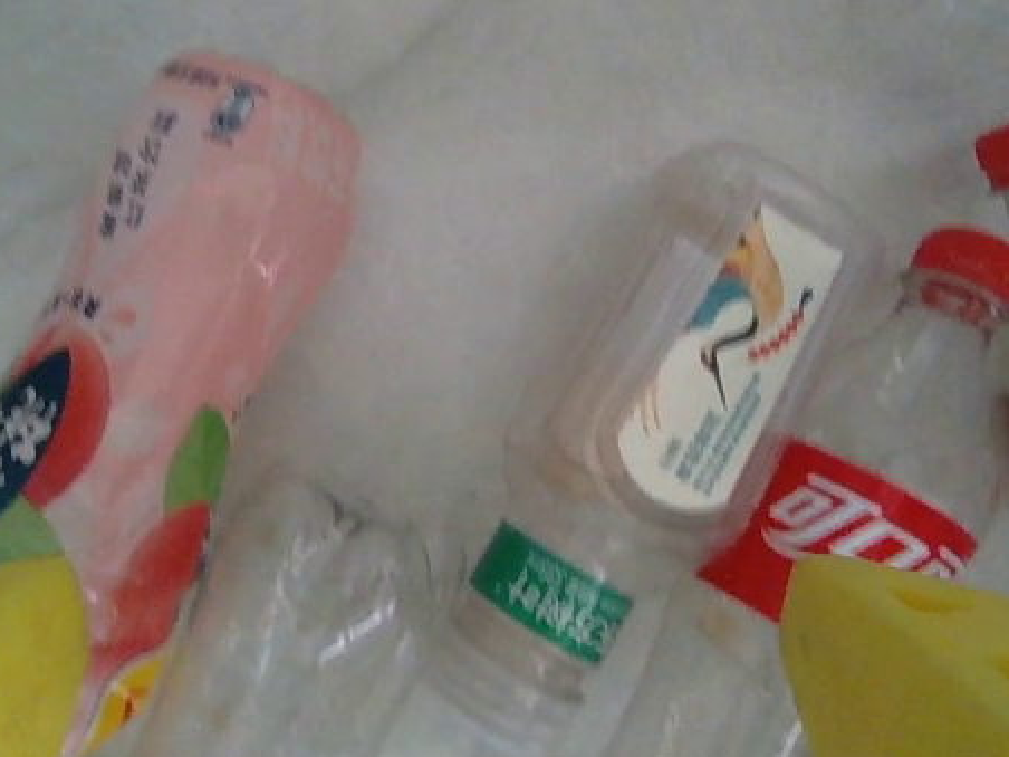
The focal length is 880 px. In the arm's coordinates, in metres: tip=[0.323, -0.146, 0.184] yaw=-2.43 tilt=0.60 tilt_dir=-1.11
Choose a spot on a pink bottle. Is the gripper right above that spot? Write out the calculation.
Pink bottle: pixel (175, 338)
Spot straight below the gripper: (334, 465)
Error right in the image ≈ -0.039 m
Error up in the image ≈ 0.034 m
Image right, in the arm's axes = (cos(yaw), sin(yaw)) = (cos(-2.43), sin(-2.43)) = (-0.757, -0.653)
Image up, in the arm's axes = (-sin(yaw), cos(yaw)) = (0.653, -0.757)
Move = error right * image right + error up * image up = -0.039 * (-0.757, -0.653) + 0.034 * (0.653, -0.757) = (0.052, 0.000) m
Goal = tip + move = (0.323, -0.146) + (0.052, 0.000) = (0.375, -0.146) m
Length of the move = sqrt(0.052^2 + 0.000^2) = 0.052 m
Lined up (within 0.02 m)? 0.052 >= 0.02, so no
